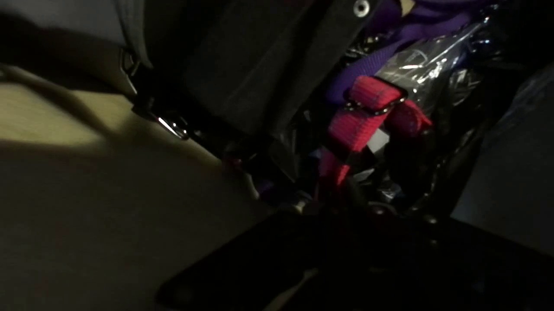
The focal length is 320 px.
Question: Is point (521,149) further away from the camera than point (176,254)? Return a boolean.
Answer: true

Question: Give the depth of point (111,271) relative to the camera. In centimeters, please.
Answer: roughly 12.0 centimeters

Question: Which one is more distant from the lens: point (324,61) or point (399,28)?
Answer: point (399,28)

